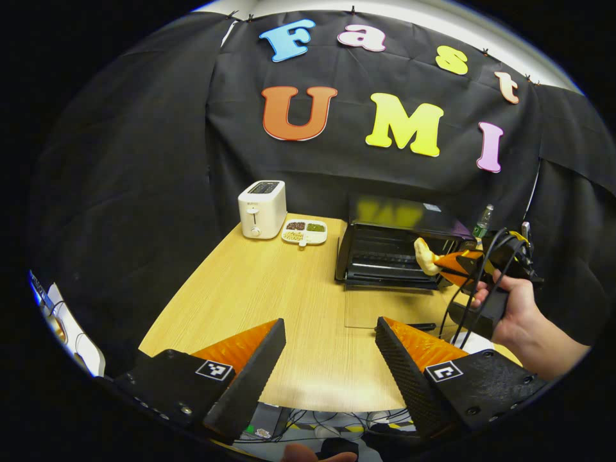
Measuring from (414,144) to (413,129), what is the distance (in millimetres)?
74

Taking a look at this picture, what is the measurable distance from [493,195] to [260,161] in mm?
1077

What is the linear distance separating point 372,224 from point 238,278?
338mm

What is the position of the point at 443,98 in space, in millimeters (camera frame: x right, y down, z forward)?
(538, -654, 544)

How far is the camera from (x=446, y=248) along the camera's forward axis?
15.63 inches

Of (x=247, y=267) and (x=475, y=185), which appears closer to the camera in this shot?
(x=247, y=267)

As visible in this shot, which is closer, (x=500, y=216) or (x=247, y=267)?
(x=247, y=267)

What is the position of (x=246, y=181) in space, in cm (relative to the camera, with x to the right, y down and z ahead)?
(-26.7, -23.7, 82.2)

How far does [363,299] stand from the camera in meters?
0.423

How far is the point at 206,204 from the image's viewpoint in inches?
30.61

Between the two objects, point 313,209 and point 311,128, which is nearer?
point 311,128

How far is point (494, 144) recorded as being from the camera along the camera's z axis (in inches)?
21.25

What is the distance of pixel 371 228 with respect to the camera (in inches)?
15.08

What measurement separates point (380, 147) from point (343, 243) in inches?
21.94

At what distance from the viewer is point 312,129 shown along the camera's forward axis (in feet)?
2.358

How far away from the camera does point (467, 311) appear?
0.173 m

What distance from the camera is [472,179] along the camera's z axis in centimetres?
66.8

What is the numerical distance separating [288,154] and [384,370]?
2.720 feet

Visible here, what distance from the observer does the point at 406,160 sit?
0.723 m

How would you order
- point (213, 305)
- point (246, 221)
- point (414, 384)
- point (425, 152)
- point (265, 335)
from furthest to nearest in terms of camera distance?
point (425, 152)
point (246, 221)
point (213, 305)
point (265, 335)
point (414, 384)

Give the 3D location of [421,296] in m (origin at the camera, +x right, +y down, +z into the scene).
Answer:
(0.271, 0.181, 0.420)

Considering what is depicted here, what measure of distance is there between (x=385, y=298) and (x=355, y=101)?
786mm

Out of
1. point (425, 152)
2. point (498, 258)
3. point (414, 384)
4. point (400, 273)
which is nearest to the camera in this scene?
point (414, 384)
